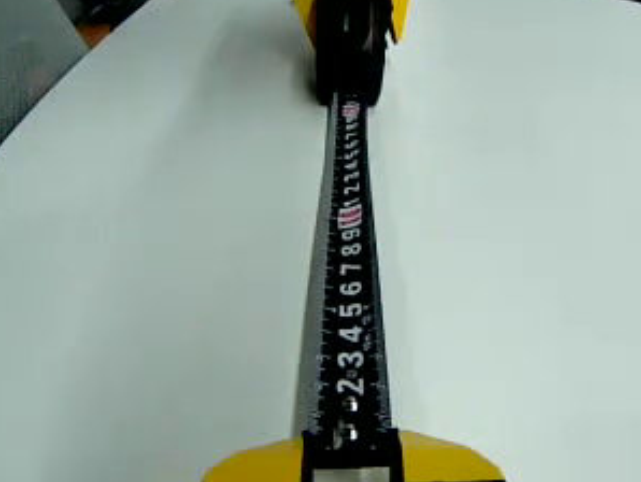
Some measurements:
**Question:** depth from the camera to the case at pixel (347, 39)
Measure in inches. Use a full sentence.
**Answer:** The depth of the case at pixel (347, 39) is 10.4 inches.

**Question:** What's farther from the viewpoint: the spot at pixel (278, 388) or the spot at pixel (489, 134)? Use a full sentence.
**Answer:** Between the spot at pixel (278, 388) and the spot at pixel (489, 134), the greater distance from the camera belongs to the spot at pixel (489, 134).

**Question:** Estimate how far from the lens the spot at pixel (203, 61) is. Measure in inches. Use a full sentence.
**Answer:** The distance from the camera to the spot at pixel (203, 61) is 14.0 inches.

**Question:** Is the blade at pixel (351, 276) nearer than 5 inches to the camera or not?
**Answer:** no

